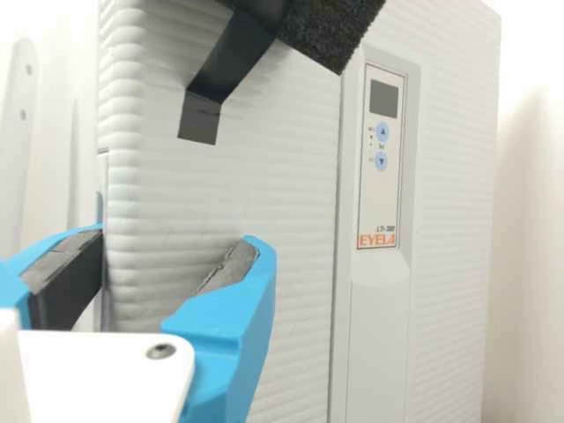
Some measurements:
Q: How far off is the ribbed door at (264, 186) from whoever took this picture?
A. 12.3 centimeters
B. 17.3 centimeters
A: A
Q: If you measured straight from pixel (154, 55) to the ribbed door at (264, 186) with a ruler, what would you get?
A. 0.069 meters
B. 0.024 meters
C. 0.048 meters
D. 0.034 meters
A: C
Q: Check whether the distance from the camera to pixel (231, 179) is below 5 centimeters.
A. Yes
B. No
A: B
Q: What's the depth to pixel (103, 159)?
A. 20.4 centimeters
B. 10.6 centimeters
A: B
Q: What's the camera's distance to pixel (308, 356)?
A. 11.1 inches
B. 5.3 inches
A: B
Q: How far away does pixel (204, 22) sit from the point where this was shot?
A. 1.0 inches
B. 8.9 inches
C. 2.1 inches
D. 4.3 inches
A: D
